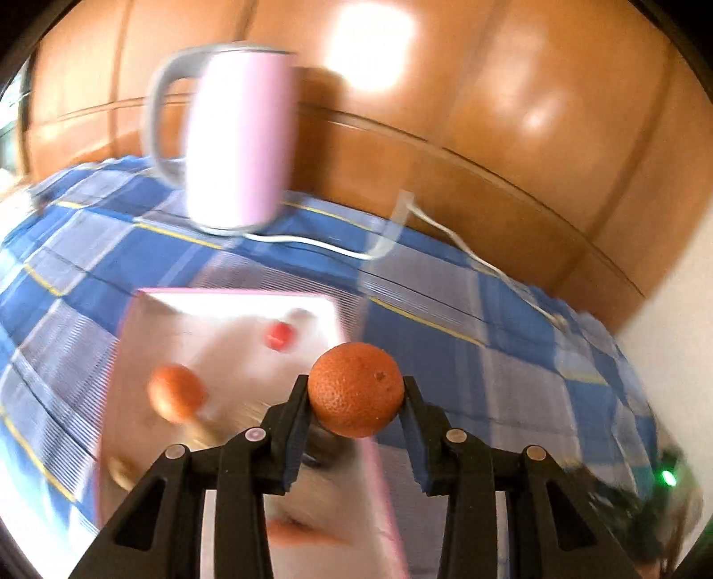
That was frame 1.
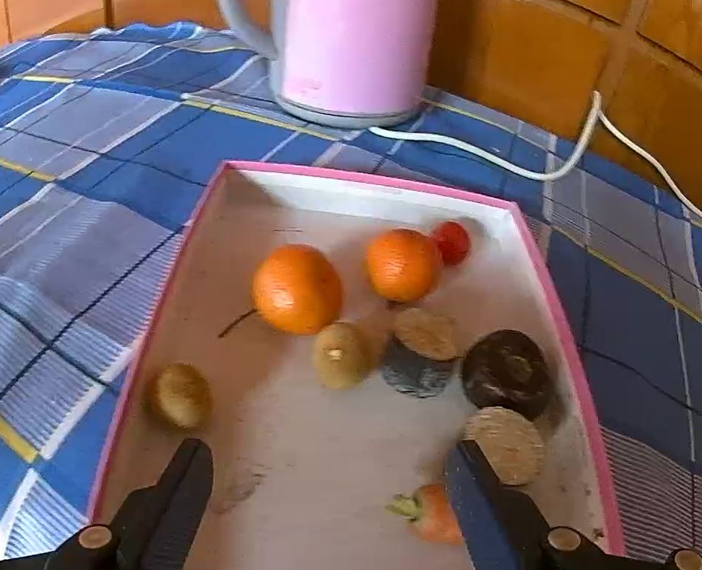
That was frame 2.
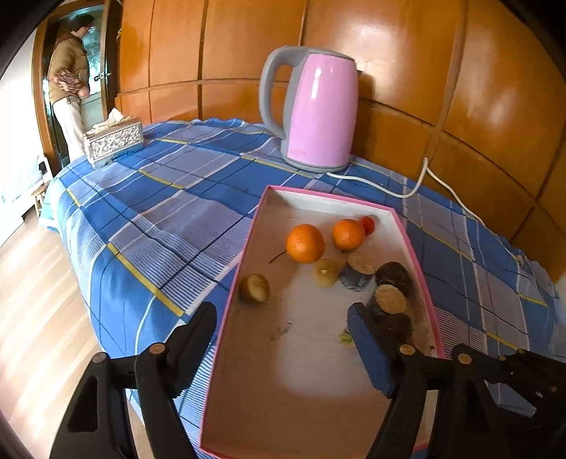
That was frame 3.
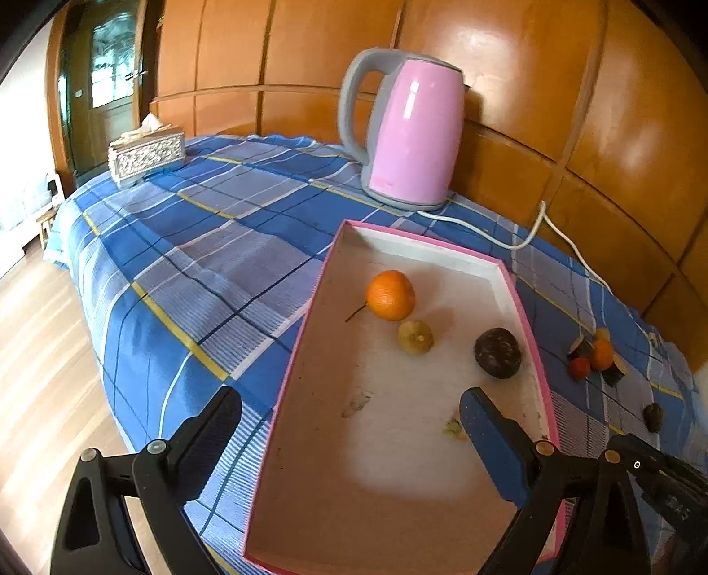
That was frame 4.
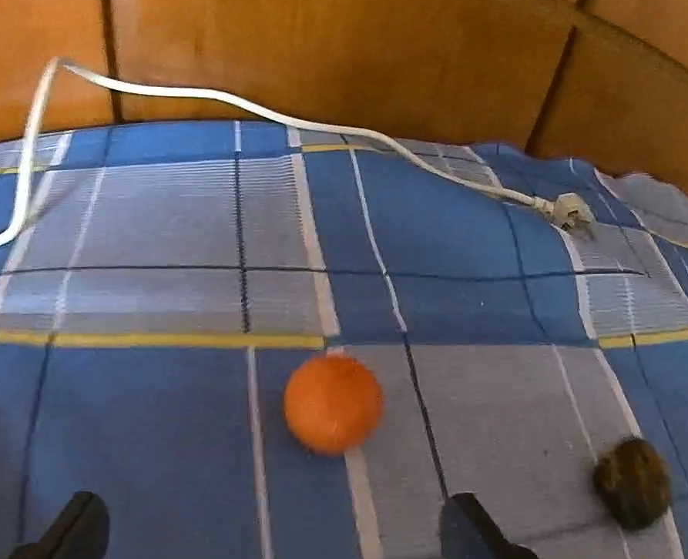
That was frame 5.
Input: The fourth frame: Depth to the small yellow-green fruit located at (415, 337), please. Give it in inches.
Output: The camera is 7.7 inches from the small yellow-green fruit located at (415, 337).
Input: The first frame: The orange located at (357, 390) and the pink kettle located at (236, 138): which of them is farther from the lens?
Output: the pink kettle
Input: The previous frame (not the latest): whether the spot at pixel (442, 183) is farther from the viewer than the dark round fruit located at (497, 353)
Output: yes
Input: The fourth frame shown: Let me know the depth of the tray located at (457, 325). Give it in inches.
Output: I'd say 9.4 inches.
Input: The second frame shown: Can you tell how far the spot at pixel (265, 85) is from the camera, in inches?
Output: It's roughly 17.3 inches from the lens.
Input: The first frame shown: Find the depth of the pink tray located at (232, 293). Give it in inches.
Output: Estimated at 8.8 inches.
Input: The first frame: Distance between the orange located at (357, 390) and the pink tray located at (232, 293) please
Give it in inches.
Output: The distance is about 6.9 inches.
